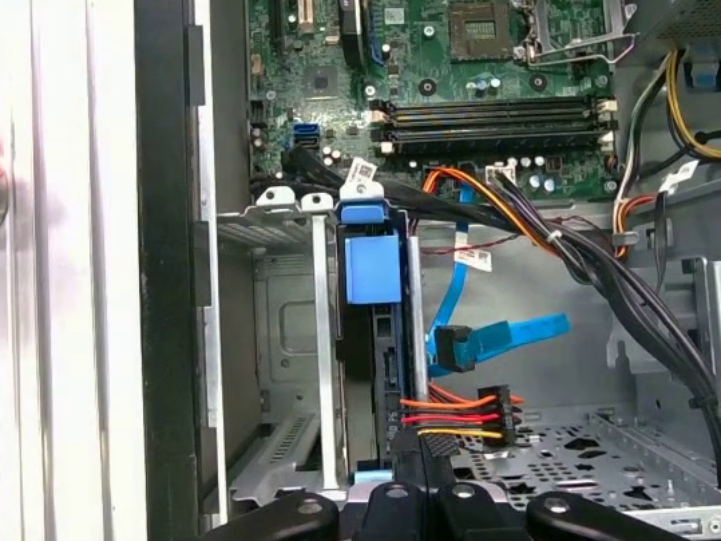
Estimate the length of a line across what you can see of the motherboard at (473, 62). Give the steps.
True size ~ 24.3 cm
Edges: (249, 62), (611, 62)
Apparent size = 611 - 249 = 362 px
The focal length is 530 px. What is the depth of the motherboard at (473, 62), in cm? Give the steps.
Depth = focal length * true size / apparent size = 530 * 24.3 / 362 = 35.6 cm
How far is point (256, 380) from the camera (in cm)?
34.6
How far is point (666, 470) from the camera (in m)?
0.249
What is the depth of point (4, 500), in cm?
35.9
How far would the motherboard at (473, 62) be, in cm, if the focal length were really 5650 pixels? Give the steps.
Depth = focal length * true size / apparent size = 5650 * 24.3 / 362 = 379.3 cm
